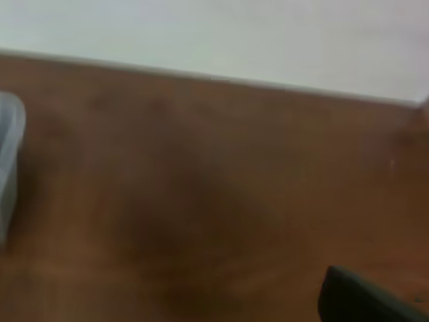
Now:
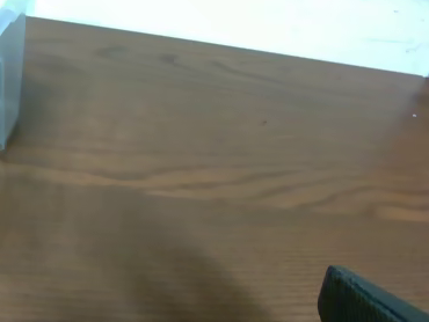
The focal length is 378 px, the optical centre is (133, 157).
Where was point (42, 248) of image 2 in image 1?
out of view
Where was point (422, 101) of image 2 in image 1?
[404, 143]
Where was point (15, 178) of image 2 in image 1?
[16, 274]
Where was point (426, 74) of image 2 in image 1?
[419, 102]
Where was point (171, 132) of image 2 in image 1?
[153, 208]
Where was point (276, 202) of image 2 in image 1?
[237, 286]
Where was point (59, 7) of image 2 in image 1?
[55, 46]
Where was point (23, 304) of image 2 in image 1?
out of view
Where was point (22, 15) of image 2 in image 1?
[12, 166]
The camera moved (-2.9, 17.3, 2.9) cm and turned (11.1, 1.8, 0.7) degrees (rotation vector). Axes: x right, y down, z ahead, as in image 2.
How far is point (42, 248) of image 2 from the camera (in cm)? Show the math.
Same point in image 1: out of view, so can't triangulate
Estimated depth ≈ 27.2 cm
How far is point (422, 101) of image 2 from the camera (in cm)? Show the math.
Same point in image 1: (404, 143)
Lens distortion: small
With the camera's turn undone = (404, 143) rotated by (-11.1, -1.8, -0.7) degrees = (389, 213)
Disparity in y = 213 - 101 = 112 px
Pixels from centre = 213 - 157 = 56 px
Depth = (focal length × move down - pixels from centre × move ahead) / disparity = (378 × 17.3 - 56 × 2.9) / 112 = (6539.4 - 162.4) / 112 = 6377 / 112 = 56.9 cm
